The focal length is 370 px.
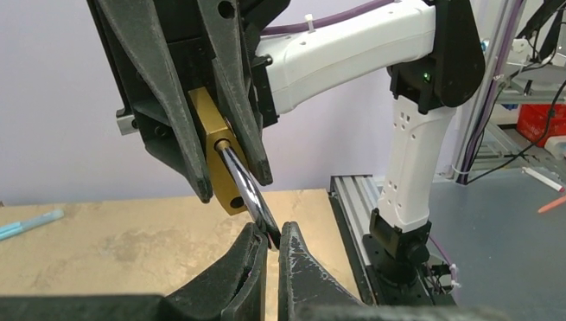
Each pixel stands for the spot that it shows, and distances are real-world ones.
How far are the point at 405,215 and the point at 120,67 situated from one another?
430 mm

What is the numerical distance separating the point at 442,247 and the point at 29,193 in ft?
2.845

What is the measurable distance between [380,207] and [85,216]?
1.958 ft

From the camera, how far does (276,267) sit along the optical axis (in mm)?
94

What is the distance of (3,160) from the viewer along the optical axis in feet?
2.528

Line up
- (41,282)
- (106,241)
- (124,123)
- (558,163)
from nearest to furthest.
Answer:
(124,123) < (41,282) < (106,241) < (558,163)

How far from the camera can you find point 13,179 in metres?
0.794

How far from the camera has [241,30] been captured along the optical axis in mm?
176

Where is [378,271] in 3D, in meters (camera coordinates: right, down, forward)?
(0.163, 0.188, 0.622)

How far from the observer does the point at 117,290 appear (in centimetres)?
61.8

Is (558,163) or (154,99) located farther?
(558,163)

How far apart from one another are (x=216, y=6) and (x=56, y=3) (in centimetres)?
60.9

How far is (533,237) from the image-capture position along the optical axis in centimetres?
70.8

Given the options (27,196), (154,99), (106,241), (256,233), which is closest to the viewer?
(256,233)

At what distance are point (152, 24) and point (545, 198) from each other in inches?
36.49

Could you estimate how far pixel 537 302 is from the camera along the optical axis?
0.586 meters

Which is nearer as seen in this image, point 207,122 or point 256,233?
point 256,233

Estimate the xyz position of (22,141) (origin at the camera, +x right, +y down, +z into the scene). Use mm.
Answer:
(-520, -38, 753)

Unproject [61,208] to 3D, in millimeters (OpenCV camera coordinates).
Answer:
(-465, 100, 788)

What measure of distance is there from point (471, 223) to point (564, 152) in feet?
7.574

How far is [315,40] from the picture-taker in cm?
32.0

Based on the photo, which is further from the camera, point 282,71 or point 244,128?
point 282,71

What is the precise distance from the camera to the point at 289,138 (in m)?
0.803
